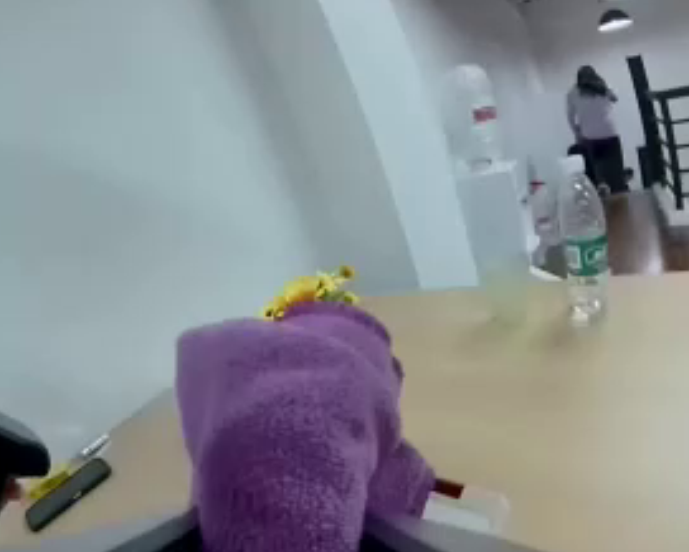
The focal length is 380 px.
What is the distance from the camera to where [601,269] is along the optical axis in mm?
518

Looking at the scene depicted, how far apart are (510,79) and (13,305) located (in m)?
5.140

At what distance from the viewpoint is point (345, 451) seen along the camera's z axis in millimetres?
88

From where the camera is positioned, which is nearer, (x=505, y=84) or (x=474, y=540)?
(x=474, y=540)

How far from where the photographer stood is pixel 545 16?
476.0 centimetres

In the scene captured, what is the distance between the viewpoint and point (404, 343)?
25.97 inches

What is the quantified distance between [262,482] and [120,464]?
26.13 inches

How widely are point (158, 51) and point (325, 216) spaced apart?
0.731 metres

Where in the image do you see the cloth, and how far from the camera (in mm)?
(284, 515), 73 mm

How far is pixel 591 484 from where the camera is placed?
0.945ft

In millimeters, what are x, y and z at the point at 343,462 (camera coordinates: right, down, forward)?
(1, 45, 86)

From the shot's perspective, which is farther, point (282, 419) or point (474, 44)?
point (474, 44)

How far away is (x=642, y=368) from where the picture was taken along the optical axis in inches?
15.69

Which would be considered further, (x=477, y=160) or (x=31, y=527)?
(x=477, y=160)

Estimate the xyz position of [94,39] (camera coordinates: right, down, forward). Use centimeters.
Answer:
(-60.2, -62.7, 78.3)

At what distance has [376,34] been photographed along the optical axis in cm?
127.7

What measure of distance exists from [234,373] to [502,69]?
5140 mm

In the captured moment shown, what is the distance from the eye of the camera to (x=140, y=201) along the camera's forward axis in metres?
0.835
